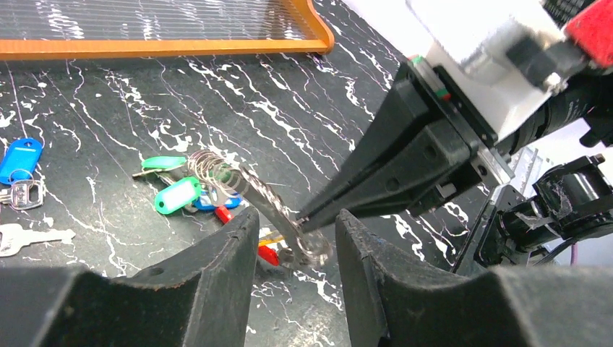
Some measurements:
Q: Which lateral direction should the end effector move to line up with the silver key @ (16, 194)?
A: left
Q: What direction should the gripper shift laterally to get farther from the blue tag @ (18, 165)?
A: right
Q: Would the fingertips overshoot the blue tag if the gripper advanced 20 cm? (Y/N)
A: Y
